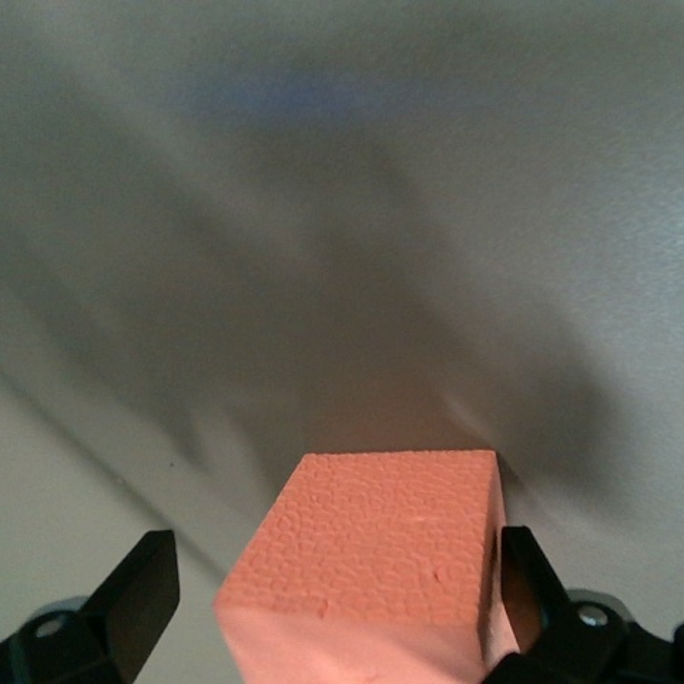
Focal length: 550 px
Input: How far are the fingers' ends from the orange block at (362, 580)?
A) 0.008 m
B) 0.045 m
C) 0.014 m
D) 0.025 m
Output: B
